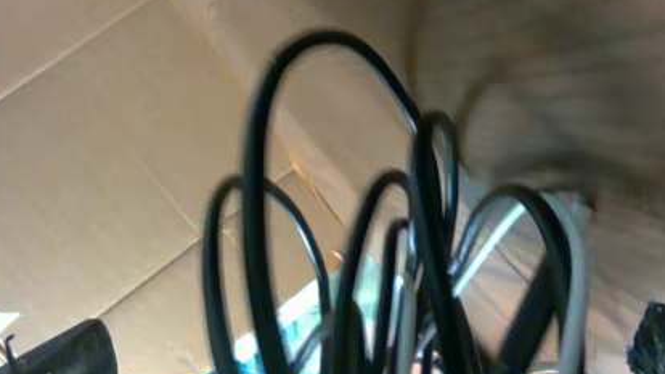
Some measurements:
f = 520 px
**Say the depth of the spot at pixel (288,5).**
0.24 m

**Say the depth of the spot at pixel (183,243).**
0.95 m

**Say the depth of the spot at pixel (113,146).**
0.89 m

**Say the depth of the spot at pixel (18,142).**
0.85 m

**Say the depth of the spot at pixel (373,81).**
0.20 m

